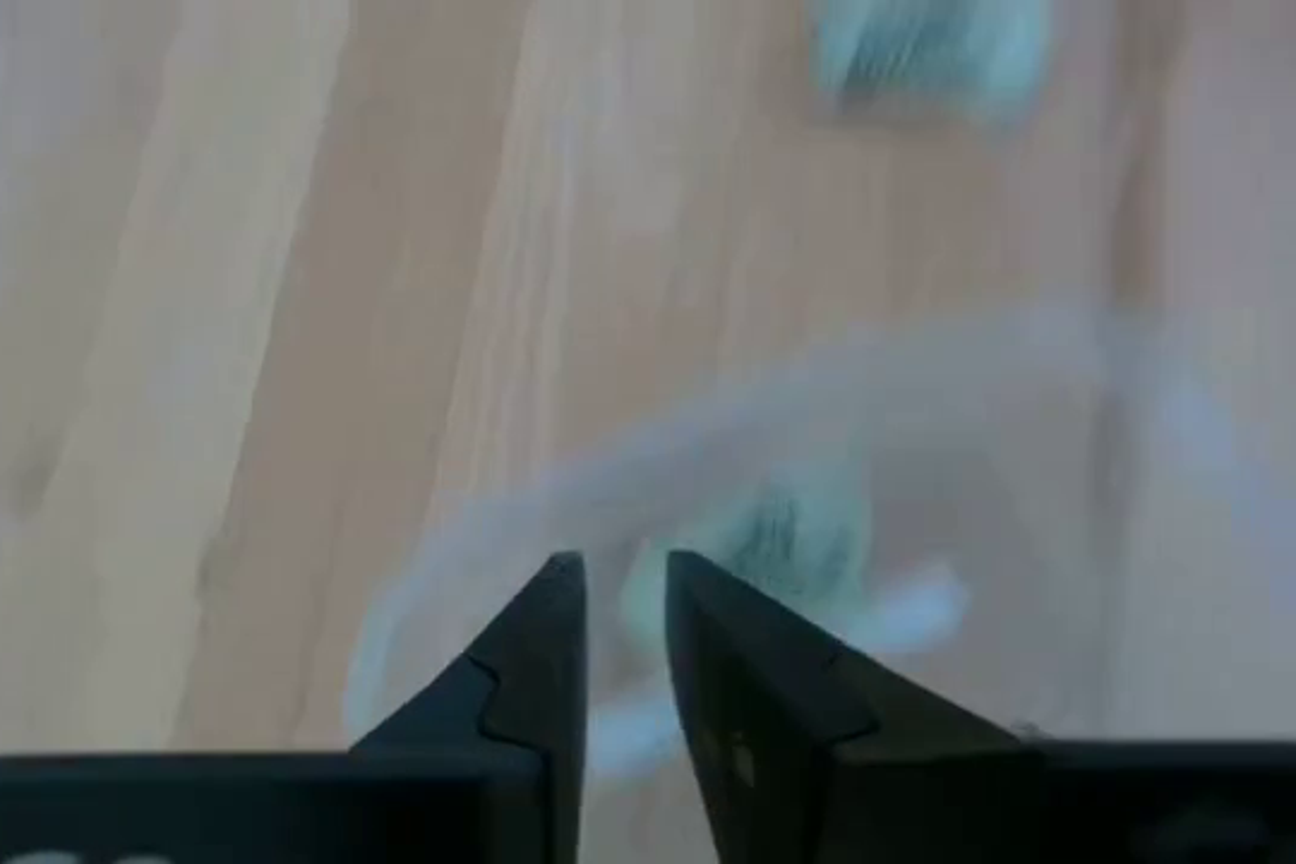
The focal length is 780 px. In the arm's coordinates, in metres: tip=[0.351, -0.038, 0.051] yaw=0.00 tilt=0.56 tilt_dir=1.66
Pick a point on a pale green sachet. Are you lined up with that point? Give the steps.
Pale green sachet: at (793, 534)
Where the gripper would land: (612, 588)
Gap right in the image: about 0.039 m
Gap up in the image: about 0.011 m
Image right, in the arm's axes = (cos(yaw), sin(yaw)) = (cos(0.00), sin(0.00)) = (1.000, 0.000)
Image up, in the arm's axes = (-sin(yaw), cos(yaw)) = (0.000, 1.000)
Move = gap right * image right + gap up * image up = 0.039 * (1.000, 0.000) + 0.011 * (0.000, 1.000) = (0.039, 0.011) m
Goal = tip + move = (0.351, -0.038) + (0.039, 0.011) = (0.390, -0.027) m
Length of the move = sqrt(0.039^2 + 0.011^2) = 0.041 m
Lined up (within 0.02 m)? 0.041 >= 0.02, so no
